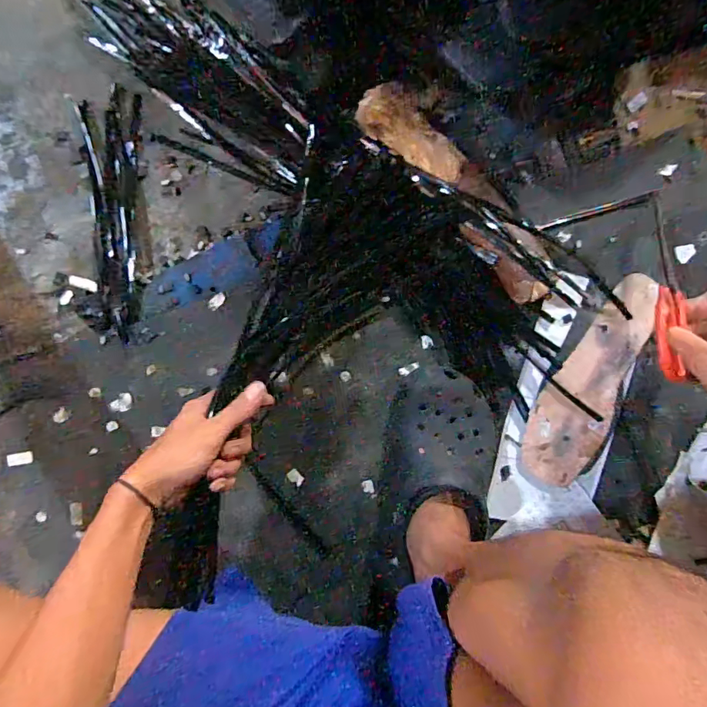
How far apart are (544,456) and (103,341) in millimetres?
507

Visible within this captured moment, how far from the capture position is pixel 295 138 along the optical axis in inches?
19.28

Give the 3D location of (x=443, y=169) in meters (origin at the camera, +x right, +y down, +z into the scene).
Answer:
(0.091, -0.187, 0.476)

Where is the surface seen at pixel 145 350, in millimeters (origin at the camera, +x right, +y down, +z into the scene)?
(-225, -4, 522)

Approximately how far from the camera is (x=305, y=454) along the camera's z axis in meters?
0.531

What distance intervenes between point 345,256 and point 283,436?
0.686ft

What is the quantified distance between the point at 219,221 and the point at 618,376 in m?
0.476

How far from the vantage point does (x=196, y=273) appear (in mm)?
530

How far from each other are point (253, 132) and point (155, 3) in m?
0.155

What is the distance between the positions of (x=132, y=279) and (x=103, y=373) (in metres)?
0.106

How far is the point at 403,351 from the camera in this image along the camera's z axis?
534 millimetres

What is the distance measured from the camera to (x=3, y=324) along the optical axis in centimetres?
51.7

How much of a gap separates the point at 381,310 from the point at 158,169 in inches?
11.13

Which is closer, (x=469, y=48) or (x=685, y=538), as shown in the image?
(x=469, y=48)

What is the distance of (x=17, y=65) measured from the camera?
0.493m

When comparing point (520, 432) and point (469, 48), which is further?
point (520, 432)

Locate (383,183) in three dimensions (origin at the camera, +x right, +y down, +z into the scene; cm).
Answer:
(3.2, -17.8, 49.5)

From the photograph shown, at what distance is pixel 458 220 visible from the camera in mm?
492

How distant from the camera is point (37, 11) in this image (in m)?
0.487

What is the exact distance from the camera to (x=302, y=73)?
473mm
